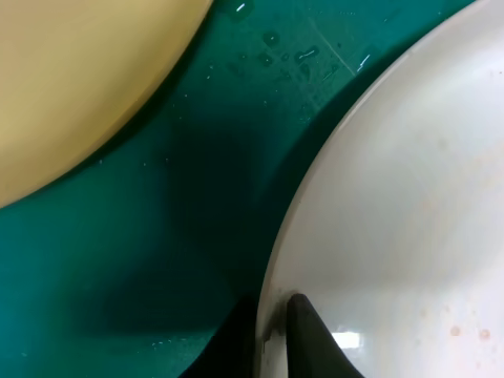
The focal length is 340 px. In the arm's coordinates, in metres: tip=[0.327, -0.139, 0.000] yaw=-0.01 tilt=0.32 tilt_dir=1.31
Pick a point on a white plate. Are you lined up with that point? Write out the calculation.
White plate: at (441, 248)
Spot straight below the gripper: (270, 310)
Offset right in the picture ≈ 0.050 m
Offset up in the picture ≈ 0.016 m
Picture right, in the arm's axes = (cos(yaw), sin(yaw)) = (cos(-0.01), sin(-0.01)) = (1.000, -0.010)
Picture up, in the arm's axes = (-sin(yaw), cos(yaw)) = (0.010, 1.000)
Move = offset right * picture right + offset up * picture up = 0.050 * (1.000, -0.010) + 0.016 * (0.010, 1.000) = (0.050, 0.015) m
Target = tip + move = (0.327, -0.139) + (0.050, 0.015) = (0.377, -0.124) m
Distance to move = sqrt(0.050^2 + 0.015^2) = 0.052 m
Lined up (within 0.02 m)? 0.052 >= 0.02, so no
